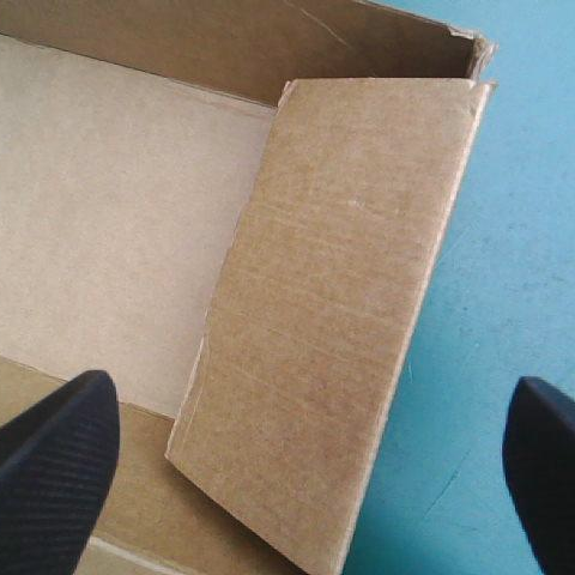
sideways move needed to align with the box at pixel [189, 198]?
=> Roughly 6.6 cm to the left.
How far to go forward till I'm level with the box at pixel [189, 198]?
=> Around 21.0 cm to go.
